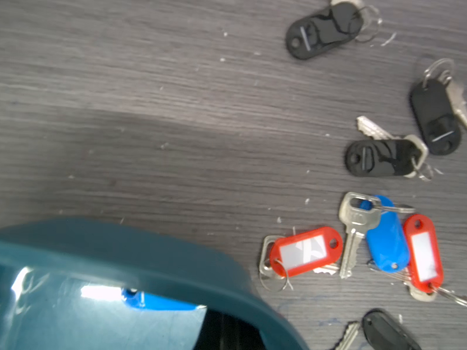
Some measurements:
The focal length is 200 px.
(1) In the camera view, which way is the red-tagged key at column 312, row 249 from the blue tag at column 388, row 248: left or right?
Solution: left
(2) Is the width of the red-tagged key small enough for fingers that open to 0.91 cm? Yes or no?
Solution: no
